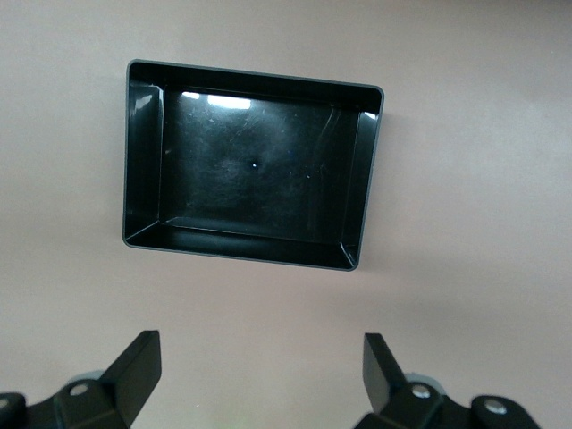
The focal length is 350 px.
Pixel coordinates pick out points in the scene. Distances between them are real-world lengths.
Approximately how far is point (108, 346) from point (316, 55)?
0.591 meters

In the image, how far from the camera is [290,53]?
511 mm

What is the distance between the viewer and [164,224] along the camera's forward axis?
0.556 meters

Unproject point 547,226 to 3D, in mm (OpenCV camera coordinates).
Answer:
(415, 17, 548)

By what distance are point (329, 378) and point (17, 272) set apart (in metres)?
0.561

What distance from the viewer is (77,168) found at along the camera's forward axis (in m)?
0.547

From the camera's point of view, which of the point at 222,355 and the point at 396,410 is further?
the point at 222,355

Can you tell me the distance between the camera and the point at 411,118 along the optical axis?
52.4 centimetres

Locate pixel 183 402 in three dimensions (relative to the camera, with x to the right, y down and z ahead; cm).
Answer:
(-18.7, 33.4, 61.3)

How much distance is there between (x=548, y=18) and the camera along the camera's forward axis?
496mm

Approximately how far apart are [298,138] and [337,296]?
0.870 ft

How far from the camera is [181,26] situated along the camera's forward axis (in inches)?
19.98

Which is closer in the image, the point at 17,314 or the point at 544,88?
the point at 544,88

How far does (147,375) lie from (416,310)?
52.3 centimetres

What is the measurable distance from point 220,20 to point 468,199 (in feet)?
1.534

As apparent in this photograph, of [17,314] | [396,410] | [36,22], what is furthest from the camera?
[17,314]

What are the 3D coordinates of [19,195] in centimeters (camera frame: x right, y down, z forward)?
(-43.6, -3.3, 55.5)

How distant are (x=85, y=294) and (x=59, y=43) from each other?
398 mm

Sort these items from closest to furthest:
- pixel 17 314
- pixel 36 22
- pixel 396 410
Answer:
pixel 396 410
pixel 36 22
pixel 17 314

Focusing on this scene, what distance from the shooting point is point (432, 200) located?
1.787 feet

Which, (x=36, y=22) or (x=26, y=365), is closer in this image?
(x=36, y=22)

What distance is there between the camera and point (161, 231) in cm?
52.1

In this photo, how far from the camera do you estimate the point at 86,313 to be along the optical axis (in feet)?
1.928
